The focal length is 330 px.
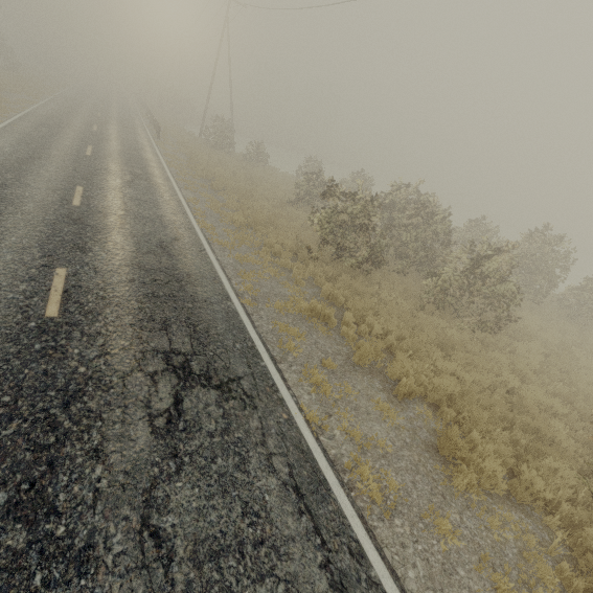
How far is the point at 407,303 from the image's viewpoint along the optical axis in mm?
11507

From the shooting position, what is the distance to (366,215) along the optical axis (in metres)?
12.4

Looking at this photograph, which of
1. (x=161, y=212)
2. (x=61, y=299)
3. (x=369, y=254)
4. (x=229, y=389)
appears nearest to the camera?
(x=229, y=389)

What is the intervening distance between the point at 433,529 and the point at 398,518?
0.52 m

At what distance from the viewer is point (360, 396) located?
22.2 feet

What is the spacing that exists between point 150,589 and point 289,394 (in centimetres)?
335

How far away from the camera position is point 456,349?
31.5 ft

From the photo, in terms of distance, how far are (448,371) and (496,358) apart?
107 inches

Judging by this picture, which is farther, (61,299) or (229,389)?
(61,299)

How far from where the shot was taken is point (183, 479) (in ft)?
12.8

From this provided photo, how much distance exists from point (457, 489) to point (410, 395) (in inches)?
79.7

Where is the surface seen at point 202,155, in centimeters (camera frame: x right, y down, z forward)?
(-664, -989, 2358)

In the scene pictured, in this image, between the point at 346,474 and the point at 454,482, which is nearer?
the point at 346,474

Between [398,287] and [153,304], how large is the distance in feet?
28.6

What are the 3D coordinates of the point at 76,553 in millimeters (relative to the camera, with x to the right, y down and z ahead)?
(-2040, 2387, 2966)

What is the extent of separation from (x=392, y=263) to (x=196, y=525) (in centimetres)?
1375

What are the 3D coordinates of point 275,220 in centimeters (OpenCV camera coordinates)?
(-95, -339, 1498)

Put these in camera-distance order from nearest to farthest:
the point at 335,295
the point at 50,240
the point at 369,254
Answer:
the point at 50,240
the point at 335,295
the point at 369,254

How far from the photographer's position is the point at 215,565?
3270mm

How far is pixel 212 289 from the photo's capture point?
8278 millimetres

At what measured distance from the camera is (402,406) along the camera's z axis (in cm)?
693

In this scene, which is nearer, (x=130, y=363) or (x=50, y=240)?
(x=130, y=363)

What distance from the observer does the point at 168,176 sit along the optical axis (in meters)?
16.9
